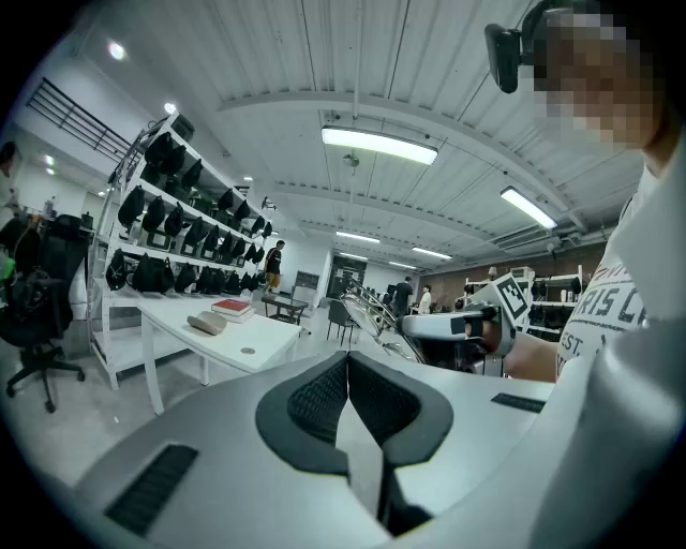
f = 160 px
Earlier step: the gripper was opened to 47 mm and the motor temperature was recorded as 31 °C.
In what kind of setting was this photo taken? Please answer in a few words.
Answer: A large indoor workspace
What distance separates the red book at [232, 307] from the camera? [centimetres] Round it. Spell it out.
Answer: eighty-one centimetres
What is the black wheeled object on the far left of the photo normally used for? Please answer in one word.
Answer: Sitting
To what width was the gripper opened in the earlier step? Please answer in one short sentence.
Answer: The gripper was opened to 47 mm.
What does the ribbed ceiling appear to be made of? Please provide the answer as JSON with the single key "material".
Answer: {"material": "metal"}
